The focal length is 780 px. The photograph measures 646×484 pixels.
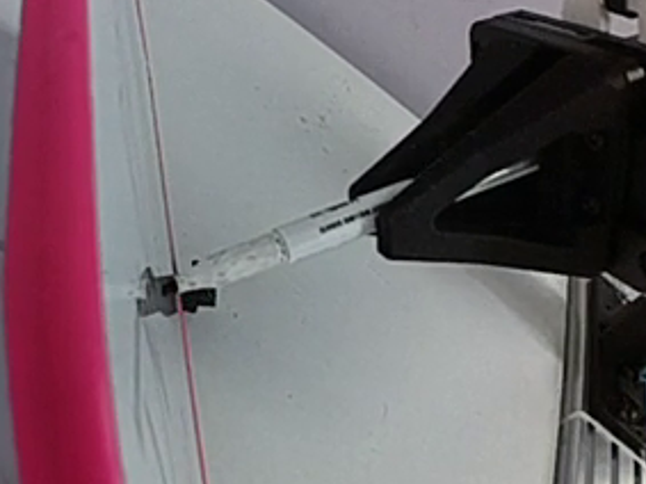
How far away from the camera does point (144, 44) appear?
578 millimetres

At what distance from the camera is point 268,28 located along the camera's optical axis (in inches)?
28.38

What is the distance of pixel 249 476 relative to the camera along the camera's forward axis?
1.251 ft

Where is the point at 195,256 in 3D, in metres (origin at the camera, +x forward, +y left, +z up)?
(0.460, 0.076, -0.009)

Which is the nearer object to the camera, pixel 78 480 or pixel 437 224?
pixel 78 480

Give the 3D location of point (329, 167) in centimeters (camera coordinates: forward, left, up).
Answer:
(61.6, -0.6, 5.9)

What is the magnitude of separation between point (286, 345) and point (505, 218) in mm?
253

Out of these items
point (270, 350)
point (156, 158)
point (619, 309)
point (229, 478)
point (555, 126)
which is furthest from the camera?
point (619, 309)

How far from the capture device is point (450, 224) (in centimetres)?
21.5

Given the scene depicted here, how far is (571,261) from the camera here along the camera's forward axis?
0.230 metres

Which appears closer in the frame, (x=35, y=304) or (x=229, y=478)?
(x=35, y=304)

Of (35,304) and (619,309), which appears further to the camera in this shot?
(619,309)

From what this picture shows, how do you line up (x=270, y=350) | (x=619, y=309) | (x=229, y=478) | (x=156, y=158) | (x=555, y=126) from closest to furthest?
(x=555, y=126), (x=229, y=478), (x=270, y=350), (x=156, y=158), (x=619, y=309)

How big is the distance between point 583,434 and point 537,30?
41.5 cm

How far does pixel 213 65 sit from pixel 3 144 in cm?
23.3

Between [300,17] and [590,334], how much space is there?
0.437 metres

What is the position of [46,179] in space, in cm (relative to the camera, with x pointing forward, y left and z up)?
(4.5, 1.7, 0.4)

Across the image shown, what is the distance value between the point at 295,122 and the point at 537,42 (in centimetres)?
41.6

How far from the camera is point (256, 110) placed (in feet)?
1.997

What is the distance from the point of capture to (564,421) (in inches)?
23.00

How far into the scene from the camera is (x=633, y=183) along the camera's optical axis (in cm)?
22.5

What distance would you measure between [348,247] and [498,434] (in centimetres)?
17.1

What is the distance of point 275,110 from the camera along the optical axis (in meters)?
0.623
